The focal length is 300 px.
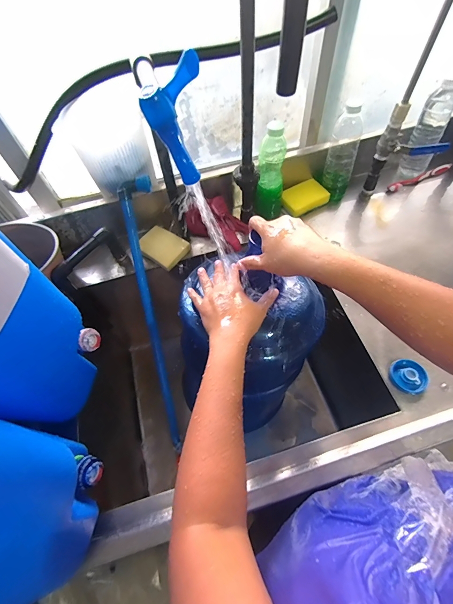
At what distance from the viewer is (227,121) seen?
70.2cm

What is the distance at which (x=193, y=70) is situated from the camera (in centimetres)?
27.3

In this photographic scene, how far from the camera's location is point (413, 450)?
46.1 cm

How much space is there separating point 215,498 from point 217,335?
18.8 cm

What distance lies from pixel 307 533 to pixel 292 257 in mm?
290

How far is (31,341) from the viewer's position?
0.379 metres

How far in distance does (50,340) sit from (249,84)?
464 millimetres

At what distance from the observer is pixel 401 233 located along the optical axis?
0.677m

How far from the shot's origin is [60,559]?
1.177 feet

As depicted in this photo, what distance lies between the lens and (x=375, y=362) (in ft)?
1.757

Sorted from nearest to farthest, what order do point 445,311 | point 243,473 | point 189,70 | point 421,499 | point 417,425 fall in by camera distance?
point 421,499 → point 189,70 → point 445,311 → point 243,473 → point 417,425

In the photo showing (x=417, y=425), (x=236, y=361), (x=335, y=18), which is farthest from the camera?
(x=335, y=18)

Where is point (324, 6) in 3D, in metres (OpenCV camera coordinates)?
(0.176, -0.530, 0.546)

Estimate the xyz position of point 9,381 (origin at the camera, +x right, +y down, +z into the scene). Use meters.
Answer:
(-0.260, 0.096, 0.366)

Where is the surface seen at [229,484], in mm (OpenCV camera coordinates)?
(3, 191, 318)

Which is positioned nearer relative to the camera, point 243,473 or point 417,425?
point 243,473

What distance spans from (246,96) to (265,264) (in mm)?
271

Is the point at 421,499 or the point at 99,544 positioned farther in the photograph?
the point at 99,544

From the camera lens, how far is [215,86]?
0.638 metres

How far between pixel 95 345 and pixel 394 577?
0.490 m

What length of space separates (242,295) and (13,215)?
610 mm

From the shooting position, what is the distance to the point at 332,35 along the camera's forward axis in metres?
0.575

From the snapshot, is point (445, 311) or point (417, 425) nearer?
point (445, 311)
